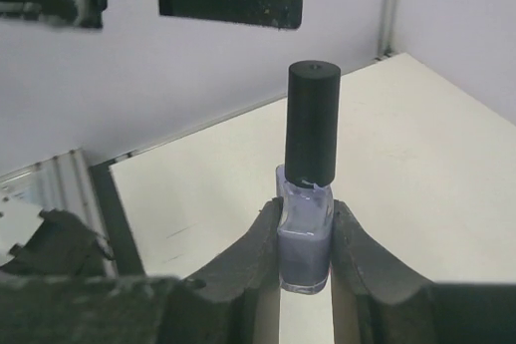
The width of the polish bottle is 19 mm.
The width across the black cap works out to 15 mm.
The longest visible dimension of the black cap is 39 mm.
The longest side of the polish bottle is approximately 72 mm.
